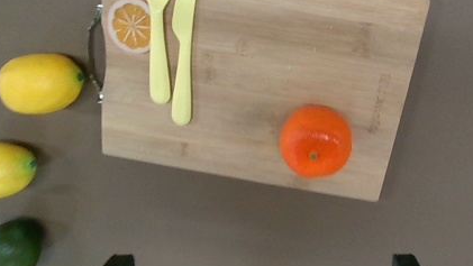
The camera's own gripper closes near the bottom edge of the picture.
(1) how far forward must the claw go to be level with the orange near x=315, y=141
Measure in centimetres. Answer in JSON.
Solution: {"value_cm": 26.4}
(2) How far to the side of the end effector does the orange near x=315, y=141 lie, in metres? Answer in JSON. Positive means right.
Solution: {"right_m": 0.032}
